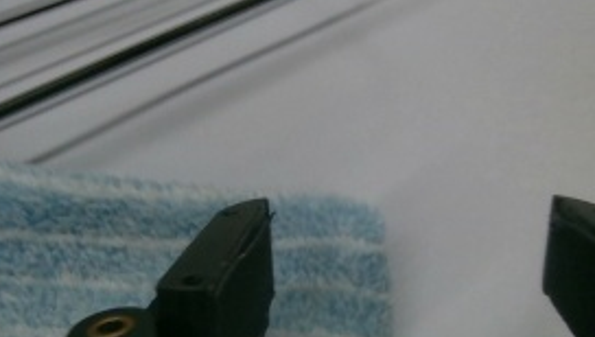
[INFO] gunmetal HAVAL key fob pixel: no gunmetal HAVAL key fob visible
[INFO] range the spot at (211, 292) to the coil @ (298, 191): no coil in view
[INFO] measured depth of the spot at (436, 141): 18.1 cm
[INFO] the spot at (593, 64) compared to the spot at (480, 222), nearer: the spot at (480, 222)
